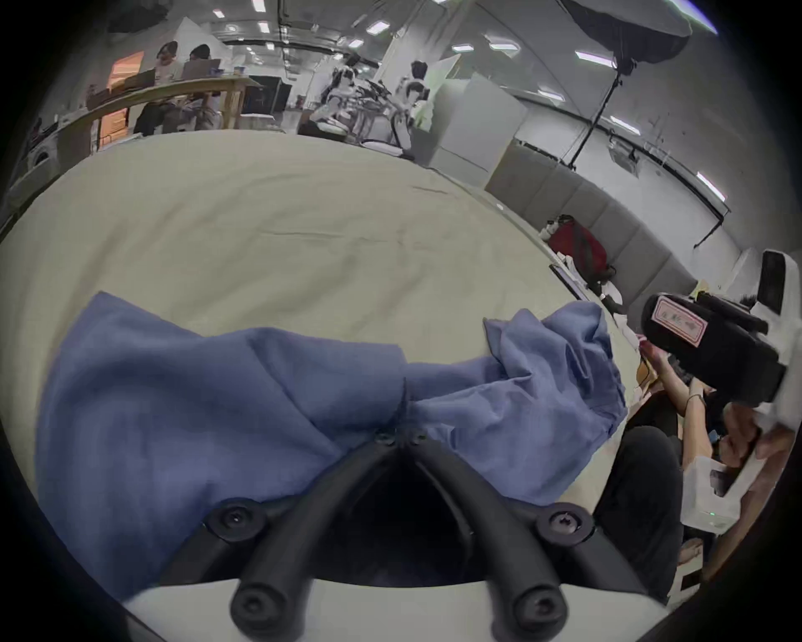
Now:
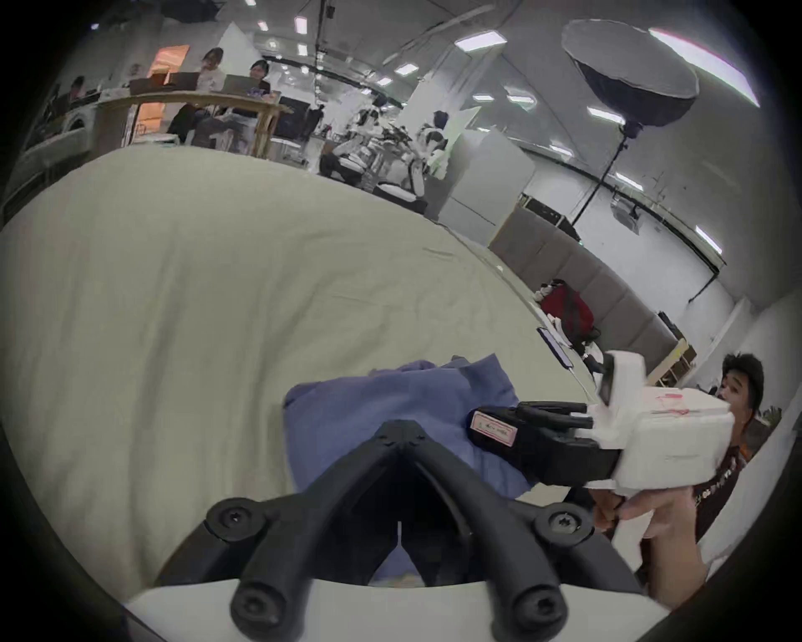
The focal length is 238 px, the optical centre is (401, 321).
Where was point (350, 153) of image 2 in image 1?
[329, 117]
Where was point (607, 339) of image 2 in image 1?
[623, 277]
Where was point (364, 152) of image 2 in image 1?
[344, 115]
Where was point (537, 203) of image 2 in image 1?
[531, 146]
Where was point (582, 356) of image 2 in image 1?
[599, 297]
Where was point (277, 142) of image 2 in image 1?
[247, 117]
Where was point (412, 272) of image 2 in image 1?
[397, 205]
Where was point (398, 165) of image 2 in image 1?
[381, 121]
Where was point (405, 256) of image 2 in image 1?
[387, 192]
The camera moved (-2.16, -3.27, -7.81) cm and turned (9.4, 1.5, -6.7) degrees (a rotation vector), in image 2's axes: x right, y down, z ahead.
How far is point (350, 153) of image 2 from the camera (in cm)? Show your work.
In image 1: (329, 117)
Lens distortion: too large to triangulate
Estimated depth ≈ 306.7 cm
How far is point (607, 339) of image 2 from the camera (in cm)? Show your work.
In image 1: (623, 277)
Lens distortion: too large to triangulate
Estimated depth ≈ 73.7 cm
